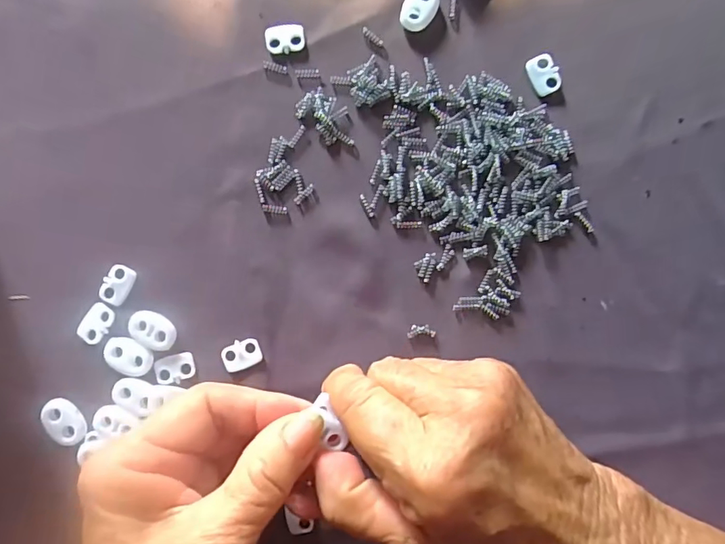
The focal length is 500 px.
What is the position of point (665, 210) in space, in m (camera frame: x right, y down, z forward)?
(0.146, -0.030, 0.243)

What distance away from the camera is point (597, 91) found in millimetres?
243

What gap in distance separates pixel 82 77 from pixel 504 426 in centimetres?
23.8

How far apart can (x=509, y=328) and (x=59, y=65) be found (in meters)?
0.247

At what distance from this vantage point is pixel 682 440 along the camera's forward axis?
24.3 cm

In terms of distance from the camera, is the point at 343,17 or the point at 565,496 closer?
the point at 565,496

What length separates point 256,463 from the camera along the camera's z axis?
0.174m

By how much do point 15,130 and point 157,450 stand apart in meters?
0.166

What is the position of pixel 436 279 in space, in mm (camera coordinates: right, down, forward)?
(36, 4, 242)

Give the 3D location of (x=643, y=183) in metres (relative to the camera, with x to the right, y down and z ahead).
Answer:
(0.136, -0.043, 0.244)

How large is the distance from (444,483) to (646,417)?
5.84 inches

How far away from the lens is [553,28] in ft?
0.809

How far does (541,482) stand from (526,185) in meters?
0.135

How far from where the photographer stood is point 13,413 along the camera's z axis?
0.768 ft

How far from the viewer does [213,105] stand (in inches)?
9.45

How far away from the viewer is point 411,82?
0.790 ft

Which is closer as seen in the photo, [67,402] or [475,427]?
[475,427]

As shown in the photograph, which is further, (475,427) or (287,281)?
(287,281)

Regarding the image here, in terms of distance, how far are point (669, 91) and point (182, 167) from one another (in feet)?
0.780

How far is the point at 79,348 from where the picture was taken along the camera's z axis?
234 millimetres

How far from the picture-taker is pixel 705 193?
0.797 ft
